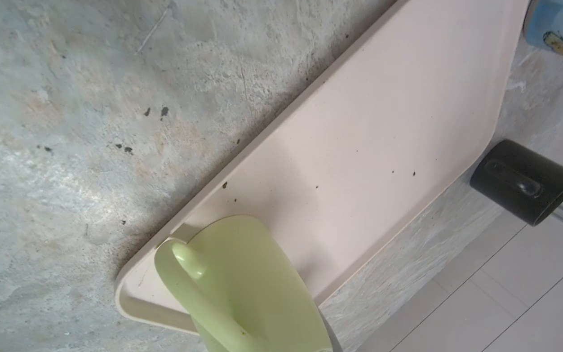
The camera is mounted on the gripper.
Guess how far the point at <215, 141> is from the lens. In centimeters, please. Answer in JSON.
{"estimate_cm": 18.2}
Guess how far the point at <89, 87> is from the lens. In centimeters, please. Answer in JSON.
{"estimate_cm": 13.3}
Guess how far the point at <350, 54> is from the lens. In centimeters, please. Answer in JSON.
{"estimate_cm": 19.5}
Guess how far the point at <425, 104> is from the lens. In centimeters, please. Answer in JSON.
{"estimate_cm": 28.8}
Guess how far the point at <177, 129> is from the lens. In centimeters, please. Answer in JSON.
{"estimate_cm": 16.5}
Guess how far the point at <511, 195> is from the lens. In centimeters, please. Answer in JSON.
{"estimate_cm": 43.4}
